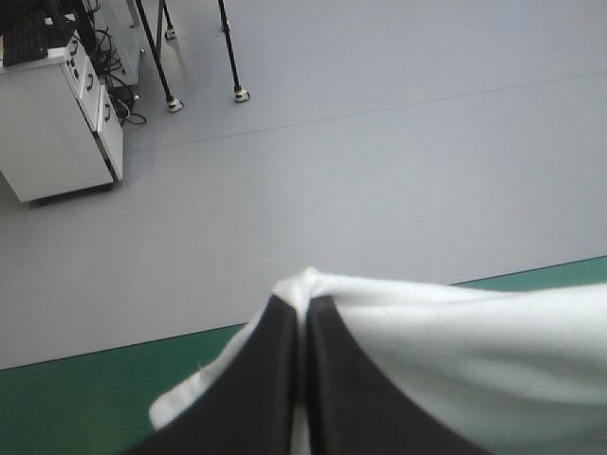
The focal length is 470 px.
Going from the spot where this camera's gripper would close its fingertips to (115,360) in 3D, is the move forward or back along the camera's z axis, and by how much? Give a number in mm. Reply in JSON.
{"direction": "forward", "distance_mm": 408}

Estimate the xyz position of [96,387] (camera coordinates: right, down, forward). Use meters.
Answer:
(-0.217, 0.196, 0.506)

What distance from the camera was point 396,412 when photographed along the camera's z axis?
0.069m

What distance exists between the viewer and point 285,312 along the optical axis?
104 mm

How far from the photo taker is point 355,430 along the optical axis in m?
0.064

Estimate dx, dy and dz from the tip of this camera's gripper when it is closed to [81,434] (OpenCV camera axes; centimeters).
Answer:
(-21.7, 19.7, 34.8)

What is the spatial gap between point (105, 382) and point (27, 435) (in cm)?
8.3

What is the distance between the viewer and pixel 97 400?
494 millimetres

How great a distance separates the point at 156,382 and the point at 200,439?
1.610ft

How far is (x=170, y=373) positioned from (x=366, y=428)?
494 millimetres

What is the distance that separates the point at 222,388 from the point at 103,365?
1.692 feet

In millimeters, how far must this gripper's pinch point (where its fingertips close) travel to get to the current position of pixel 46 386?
506

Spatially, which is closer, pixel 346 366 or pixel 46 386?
pixel 346 366

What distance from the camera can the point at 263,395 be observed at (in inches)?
2.88

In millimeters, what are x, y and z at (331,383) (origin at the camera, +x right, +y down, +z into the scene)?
(5, 30, 77)

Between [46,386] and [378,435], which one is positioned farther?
[46,386]

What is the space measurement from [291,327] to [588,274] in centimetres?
58.6

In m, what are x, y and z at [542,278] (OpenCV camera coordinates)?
(0.291, 0.089, 0.569)

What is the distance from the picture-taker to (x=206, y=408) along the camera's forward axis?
2.76 inches

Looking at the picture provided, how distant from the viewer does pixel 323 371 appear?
0.268 feet

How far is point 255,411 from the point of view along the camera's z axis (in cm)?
6.9

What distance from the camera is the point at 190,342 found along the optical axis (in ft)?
1.764

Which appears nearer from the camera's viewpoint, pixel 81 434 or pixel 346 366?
pixel 346 366

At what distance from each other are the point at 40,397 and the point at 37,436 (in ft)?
0.141
